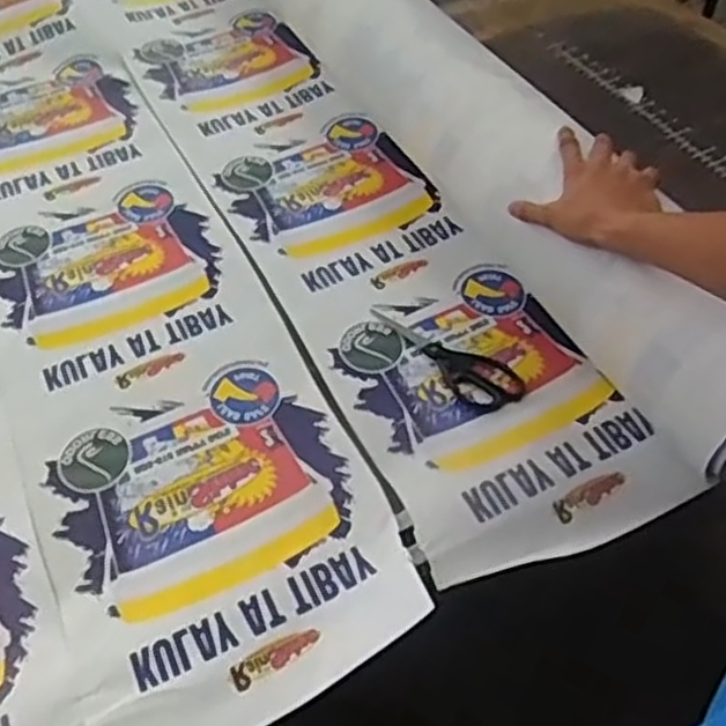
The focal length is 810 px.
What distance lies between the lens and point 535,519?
30.95 inches

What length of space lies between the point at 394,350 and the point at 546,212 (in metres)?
0.231

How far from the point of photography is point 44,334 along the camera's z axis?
3.068 feet

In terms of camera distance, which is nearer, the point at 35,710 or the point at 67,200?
the point at 35,710

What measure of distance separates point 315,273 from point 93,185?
0.363 m

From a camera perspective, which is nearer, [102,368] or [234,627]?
[234,627]

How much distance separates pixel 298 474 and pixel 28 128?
2.419 ft

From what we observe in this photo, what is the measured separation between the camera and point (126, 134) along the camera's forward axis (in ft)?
3.844

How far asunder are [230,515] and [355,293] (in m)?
0.315

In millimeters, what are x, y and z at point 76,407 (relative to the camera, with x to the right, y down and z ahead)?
(-312, 47, 877)

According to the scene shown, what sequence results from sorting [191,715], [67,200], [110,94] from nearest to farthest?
[191,715]
[67,200]
[110,94]

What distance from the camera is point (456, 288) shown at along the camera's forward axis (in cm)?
98.4

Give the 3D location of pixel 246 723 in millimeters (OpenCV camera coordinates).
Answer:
(-93, 282, 671)

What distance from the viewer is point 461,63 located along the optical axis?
946 millimetres

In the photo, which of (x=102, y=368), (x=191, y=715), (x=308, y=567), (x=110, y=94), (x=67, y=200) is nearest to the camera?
(x=191, y=715)

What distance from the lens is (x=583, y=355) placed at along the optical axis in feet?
2.955

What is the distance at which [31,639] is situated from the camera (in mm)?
719

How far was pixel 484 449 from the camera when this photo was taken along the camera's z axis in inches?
32.41

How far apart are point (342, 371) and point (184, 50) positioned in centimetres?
74.4

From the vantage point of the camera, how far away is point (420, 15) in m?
1.037

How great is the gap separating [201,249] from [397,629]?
54.4cm

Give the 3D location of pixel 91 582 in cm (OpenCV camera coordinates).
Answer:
(-24.8, 19.8, 75.3)

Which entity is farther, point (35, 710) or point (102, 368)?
point (102, 368)
